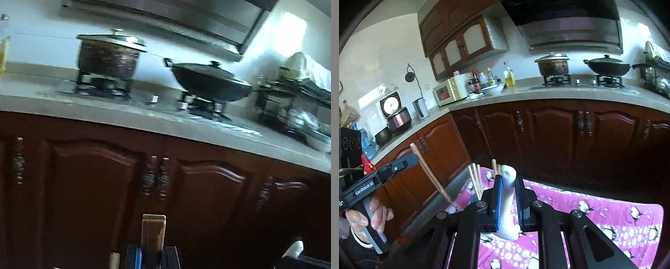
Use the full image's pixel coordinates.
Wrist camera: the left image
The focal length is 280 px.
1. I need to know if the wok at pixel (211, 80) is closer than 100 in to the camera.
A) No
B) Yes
B)
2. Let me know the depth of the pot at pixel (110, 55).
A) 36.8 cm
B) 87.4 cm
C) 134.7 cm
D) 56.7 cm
B)
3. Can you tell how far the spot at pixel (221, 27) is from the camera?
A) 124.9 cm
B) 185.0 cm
A)
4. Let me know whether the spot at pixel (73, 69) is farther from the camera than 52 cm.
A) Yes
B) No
A)
